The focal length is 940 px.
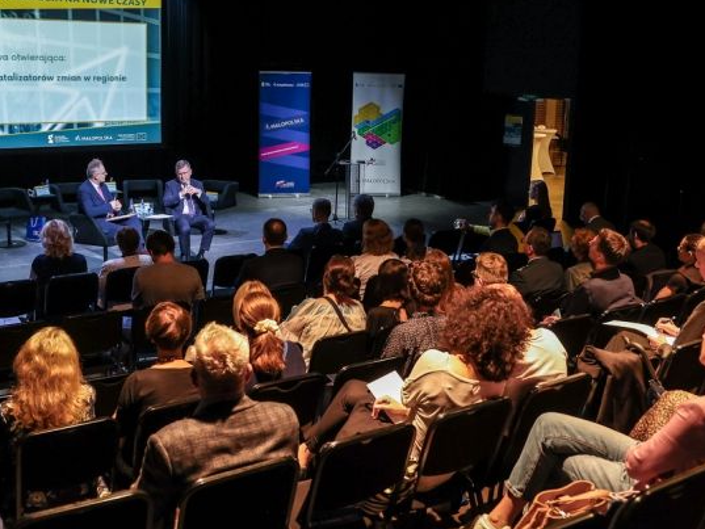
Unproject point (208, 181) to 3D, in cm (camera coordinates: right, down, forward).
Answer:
(-200, -115, 1301)

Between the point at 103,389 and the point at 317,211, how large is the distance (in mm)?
4523

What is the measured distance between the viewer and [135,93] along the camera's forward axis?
14.1 metres

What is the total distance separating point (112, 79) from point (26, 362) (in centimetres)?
1093

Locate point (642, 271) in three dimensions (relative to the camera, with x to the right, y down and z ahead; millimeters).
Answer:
(2233, 51, 7389)

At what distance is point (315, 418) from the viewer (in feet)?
14.3

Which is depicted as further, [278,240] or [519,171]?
[519,171]

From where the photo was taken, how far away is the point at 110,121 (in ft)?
45.7

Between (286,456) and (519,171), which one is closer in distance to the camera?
(286,456)

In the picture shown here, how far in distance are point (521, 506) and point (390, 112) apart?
1272 centimetres

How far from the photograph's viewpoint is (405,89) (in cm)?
1654

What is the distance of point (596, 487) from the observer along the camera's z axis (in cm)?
351

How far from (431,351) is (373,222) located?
3028mm

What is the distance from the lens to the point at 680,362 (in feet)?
15.4

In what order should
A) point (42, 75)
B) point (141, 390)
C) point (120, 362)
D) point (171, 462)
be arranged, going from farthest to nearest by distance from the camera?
1. point (42, 75)
2. point (120, 362)
3. point (141, 390)
4. point (171, 462)

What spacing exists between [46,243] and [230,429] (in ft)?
14.3

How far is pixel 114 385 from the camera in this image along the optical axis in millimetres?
4351

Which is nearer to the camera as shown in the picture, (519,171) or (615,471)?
(615,471)

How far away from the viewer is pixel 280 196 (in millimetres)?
15456

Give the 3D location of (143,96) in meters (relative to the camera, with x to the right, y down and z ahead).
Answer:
(-3.17, -2.56, 14.21)

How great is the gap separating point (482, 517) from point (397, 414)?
0.52 m

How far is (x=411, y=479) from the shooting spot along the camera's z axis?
3672 millimetres

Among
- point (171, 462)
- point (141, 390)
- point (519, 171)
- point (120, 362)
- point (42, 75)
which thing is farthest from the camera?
point (519, 171)
